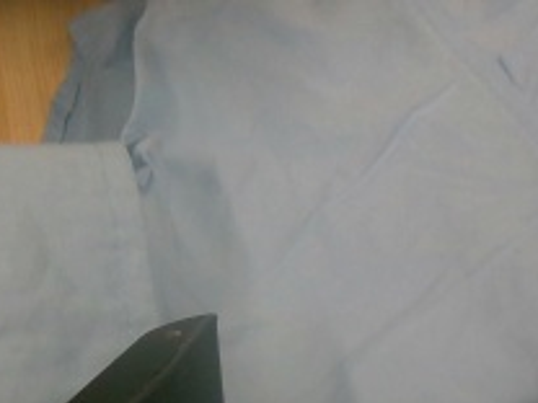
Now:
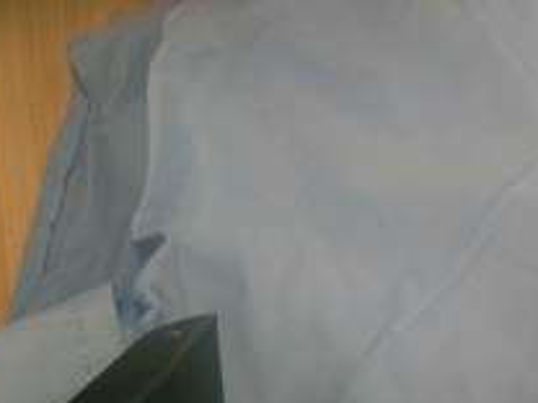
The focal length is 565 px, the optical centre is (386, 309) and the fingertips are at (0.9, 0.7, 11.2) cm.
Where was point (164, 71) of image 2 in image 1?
[146, 31]
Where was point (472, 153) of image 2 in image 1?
[391, 93]
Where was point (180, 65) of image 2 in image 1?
[160, 25]
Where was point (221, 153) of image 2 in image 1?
[194, 94]
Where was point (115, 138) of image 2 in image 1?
[105, 87]
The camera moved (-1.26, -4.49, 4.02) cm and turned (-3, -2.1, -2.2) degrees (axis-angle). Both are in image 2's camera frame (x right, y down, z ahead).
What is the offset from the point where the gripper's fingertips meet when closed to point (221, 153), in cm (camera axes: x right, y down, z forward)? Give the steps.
In image 1: (194, 94)
Lens distortion: small
Without the rotation = (194, 94) rotated by (3, 2.1, 2.2) degrees = (222, 55)
Parallax in y = 55 - 153 = -98 px
Pixels from centre = 55 - 309 = -254 px
Depth = (focal length * move down - pixels from centre * move ahead) / parallax = (565 * (-4.49) - (-254) * 4.02) / (-98) = (-2536.85 - (-1021.08)) / (-98) = -1515.77 / (-98) = 15.5 cm
Right of the camera = (x - centre x) * depth / focal length = (221 - 386) * 15.5 / 565 = -4.5 cm
Down from the camera = (y - centre y) * depth / focal length = (153 - 309) * 15.5 / 565 = -4.3 cm
From the fingertips = (right, down, depth) - fingertips = (-4.5, -4.3, 15.5) - (0.9, 0.7, 11.2) = (-5.4, -5.0, 4.3) cm
Between the fingers? no
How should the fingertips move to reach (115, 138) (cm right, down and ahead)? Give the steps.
In image 1: (105, 87)
Lens distortion: small
Without the rotation = (105, 87) rotated by (3, 2.1, 2.2) degrees = (134, 46)
Parallax in y = 46 - 138 = -92 px
Pixels from centre = 46 - 309 = -263 px
Depth = (focal length * move down - pixels from centre * move ahead) / parallax = (565 * (-4.49) - (-263) * 4.02) / (-92) = (-2536.85 - (-1057.26)) / (-92) = -1479.59 / (-92) = 16.1 cm
Right of the camera = (x - centre x) * depth / focal length = (115 - 386) * 16.1 / 565 = -7.7 cm
Down from the camera = (y - centre y) * depth / focal length = (138 - 309) * 16.1 / 565 = -4.9 cm
From the fingertips = (right, down, depth) - fingertips = (-7.7, -4.9, 16.1) - (0.9, 0.7, 11.2) = (-8.6, -5.6, 4.9) cm
Between the fingers? no
